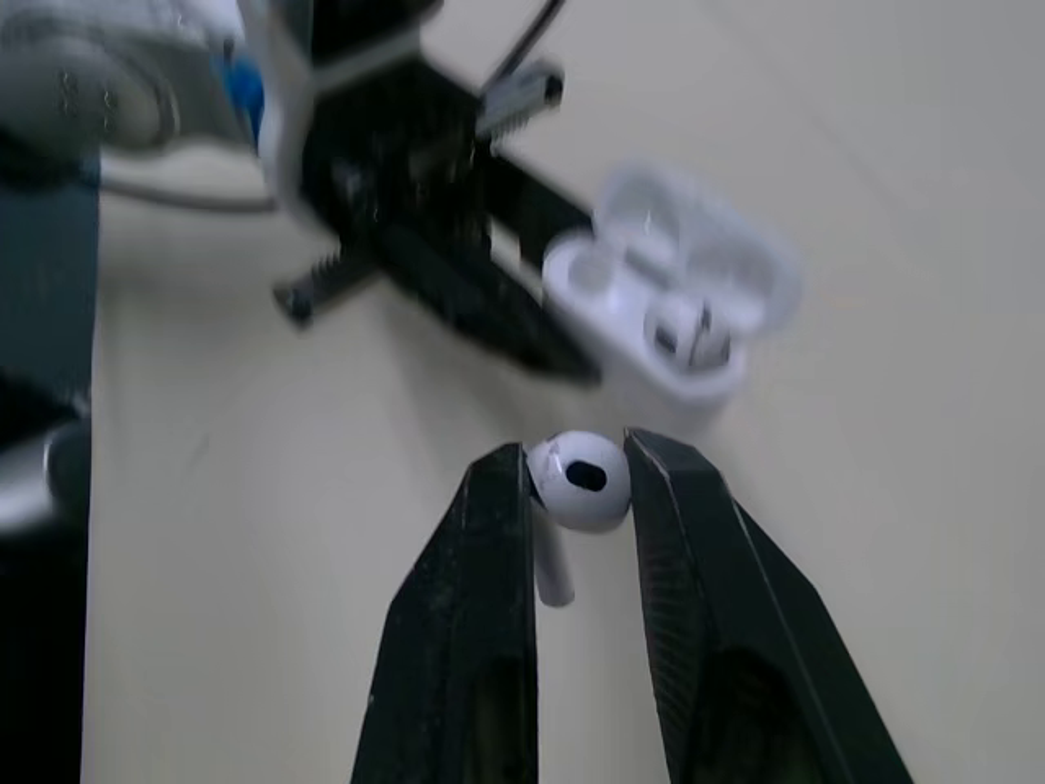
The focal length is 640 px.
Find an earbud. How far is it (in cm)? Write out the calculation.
Pixel: (688, 334)
Edge pixels: (653, 306), (725, 362)
Span in the image = sqrt((725 - 653)**2 + (362 - 306)**2) = 91 px
Physical span ~ 2.1 cm
Depth = focal length * physical span / span in the image = 640 * 2.1 / 91 = 14.8 cm
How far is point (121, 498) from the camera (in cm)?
24.4
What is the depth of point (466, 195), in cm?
20.1
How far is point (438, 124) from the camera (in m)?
0.18
